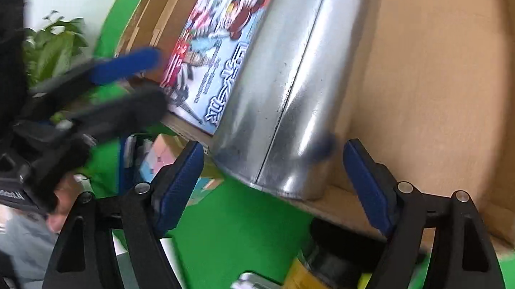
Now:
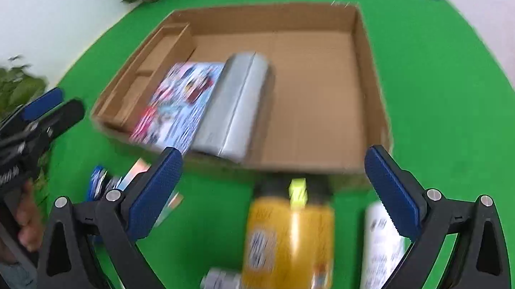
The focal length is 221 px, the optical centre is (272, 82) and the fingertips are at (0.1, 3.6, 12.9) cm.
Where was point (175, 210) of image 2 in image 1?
[214, 192]
